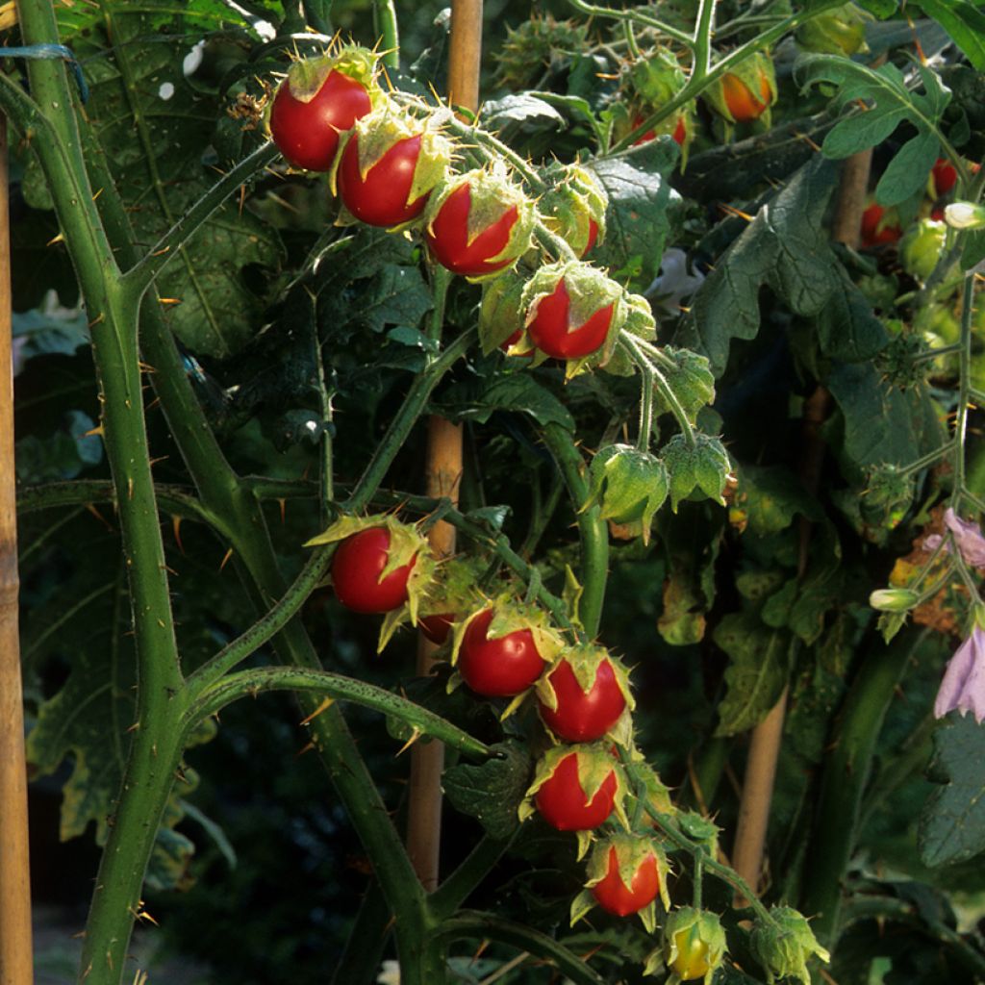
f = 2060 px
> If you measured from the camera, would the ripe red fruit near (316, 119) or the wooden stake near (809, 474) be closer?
the ripe red fruit
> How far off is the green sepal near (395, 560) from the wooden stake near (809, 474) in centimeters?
about 16.0cm
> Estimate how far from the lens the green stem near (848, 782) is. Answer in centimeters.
about 53.4cm
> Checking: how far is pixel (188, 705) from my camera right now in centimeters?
about 40.7cm
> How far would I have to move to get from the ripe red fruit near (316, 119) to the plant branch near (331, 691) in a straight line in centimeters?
about 11.4cm
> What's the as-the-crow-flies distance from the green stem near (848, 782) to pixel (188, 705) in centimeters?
about 20.2cm
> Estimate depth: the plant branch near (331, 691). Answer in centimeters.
about 41.1cm
